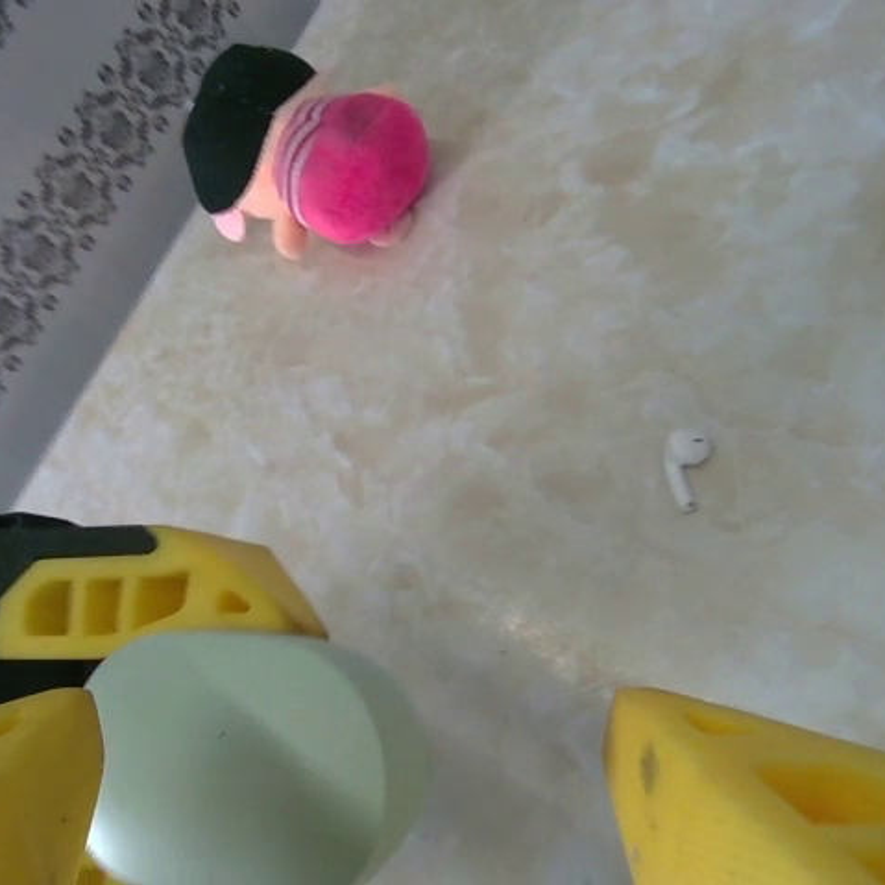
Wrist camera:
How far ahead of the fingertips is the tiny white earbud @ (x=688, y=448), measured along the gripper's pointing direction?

I'd say 0.193 m.

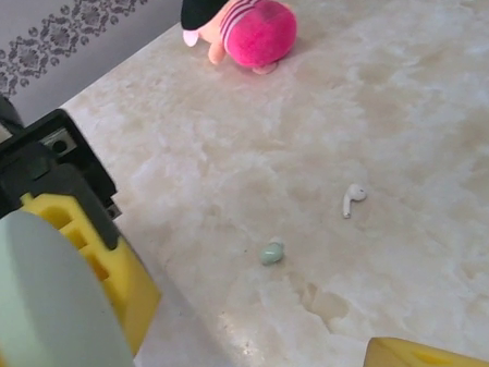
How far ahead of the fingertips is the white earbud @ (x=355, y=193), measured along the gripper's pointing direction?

I'd say 0.279 m.

